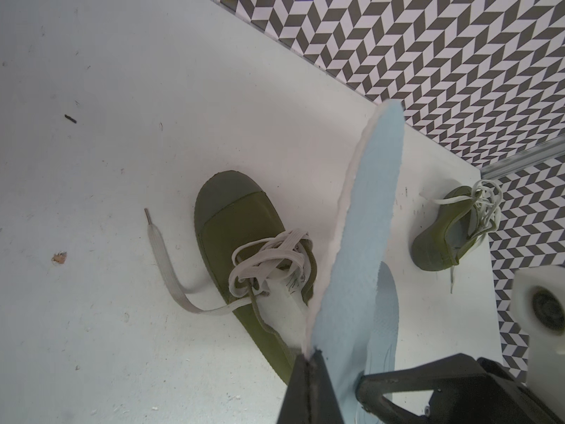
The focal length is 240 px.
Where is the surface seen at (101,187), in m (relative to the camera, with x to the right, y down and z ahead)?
(-0.191, -0.024, 0.255)

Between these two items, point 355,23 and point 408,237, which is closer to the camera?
point 355,23

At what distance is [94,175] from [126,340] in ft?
0.532

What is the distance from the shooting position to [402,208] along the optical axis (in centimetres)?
49.1

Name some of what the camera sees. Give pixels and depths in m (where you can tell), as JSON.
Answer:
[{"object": "olive green shoe", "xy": [242, 227], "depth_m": 0.263}, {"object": "light blue insole", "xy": [366, 220]}]

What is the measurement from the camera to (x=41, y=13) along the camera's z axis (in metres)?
0.274

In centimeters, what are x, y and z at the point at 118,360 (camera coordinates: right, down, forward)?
(-15.8, 13.4, 22.7)

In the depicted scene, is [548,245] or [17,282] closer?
[17,282]

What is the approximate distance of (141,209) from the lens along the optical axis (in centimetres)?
26.7

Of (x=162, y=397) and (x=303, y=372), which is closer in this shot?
(x=303, y=372)

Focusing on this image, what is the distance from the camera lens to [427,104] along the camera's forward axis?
0.512 m

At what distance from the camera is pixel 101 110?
27.5cm

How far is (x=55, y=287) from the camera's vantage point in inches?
8.68

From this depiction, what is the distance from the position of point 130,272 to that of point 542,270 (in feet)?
1.058

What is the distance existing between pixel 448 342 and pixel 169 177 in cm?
54.8

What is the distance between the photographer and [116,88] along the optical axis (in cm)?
28.8

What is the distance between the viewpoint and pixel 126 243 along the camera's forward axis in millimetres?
253

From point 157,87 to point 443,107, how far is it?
55.5 cm
